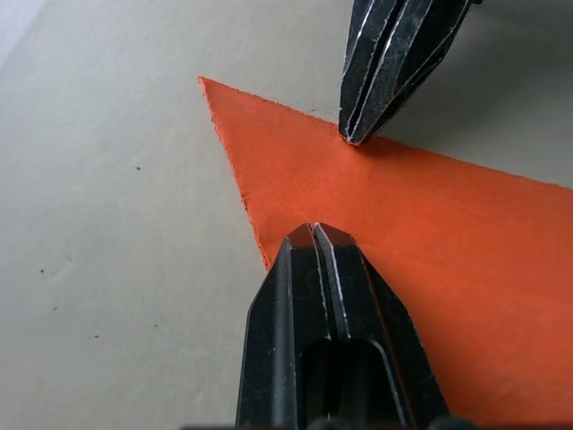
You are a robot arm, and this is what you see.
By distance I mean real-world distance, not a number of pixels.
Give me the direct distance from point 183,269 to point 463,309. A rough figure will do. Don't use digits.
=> eight centimetres
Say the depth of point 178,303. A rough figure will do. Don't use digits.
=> ten centimetres
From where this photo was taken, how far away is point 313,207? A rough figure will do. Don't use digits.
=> eleven centimetres
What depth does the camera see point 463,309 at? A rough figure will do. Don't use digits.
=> nine centimetres
